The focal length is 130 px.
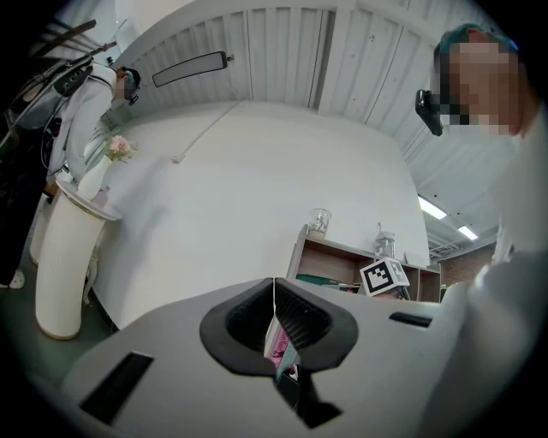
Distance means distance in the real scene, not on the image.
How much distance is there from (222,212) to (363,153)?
1182mm

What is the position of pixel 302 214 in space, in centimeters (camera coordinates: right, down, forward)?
(15.1, -1.4, 65.5)

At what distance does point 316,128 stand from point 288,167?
0.622 metres

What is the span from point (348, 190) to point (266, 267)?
65.5 cm

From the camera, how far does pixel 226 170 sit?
78.1cm

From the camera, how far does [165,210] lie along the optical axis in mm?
668

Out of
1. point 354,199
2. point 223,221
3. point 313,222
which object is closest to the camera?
point 313,222

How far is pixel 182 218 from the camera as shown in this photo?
643mm

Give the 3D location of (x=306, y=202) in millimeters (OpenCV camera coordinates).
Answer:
(177, -80, 684)

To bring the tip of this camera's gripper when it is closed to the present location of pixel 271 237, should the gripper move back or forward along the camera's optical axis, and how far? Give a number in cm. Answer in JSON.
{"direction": "forward", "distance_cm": 49.3}

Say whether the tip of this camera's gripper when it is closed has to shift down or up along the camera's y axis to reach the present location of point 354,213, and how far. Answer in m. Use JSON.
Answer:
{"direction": "up", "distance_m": 0.074}

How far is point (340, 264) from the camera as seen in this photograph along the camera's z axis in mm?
541

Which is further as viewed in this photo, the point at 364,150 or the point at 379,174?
the point at 364,150

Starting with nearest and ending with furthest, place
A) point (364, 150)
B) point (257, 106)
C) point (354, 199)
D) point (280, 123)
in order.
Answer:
1. point (354, 199)
2. point (364, 150)
3. point (280, 123)
4. point (257, 106)

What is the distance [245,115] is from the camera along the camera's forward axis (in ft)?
3.650

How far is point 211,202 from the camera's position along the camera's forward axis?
68.4 centimetres

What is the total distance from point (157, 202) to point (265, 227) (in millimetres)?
754

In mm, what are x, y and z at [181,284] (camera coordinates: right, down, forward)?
(-443, 325, 504)

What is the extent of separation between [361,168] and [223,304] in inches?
43.48

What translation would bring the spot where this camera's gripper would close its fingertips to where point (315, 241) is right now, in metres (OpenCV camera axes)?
(0.149, 0.038, 0.353)

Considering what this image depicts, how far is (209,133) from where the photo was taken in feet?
3.215

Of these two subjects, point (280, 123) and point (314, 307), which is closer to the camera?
point (314, 307)

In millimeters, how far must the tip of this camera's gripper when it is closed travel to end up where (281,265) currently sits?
469

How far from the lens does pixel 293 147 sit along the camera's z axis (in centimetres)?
88.0

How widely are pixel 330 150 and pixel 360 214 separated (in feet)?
1.822

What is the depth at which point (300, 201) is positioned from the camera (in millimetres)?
685

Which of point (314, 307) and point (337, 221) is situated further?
point (337, 221)
